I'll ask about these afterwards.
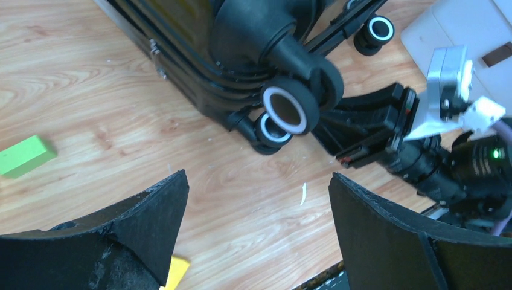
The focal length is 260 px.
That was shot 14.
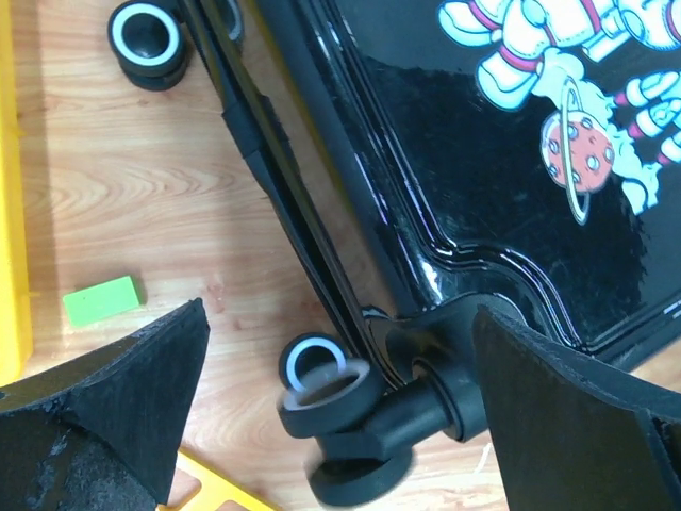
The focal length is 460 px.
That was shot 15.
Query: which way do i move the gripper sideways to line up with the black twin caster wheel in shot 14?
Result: right
